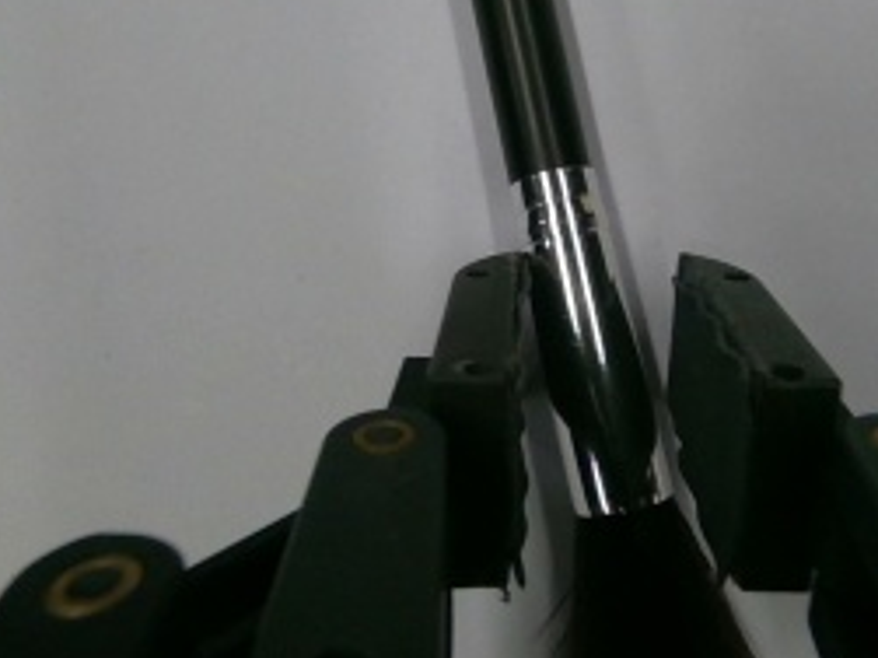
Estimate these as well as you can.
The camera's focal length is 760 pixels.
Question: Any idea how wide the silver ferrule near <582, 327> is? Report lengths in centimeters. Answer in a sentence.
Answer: To grasp the silver ferrule near <582, 327>, the gripper must open about 1.1 cm.

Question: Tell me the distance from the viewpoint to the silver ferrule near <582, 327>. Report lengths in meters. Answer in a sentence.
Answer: The silver ferrule near <582, 327> sits 0.091 m from the camera.

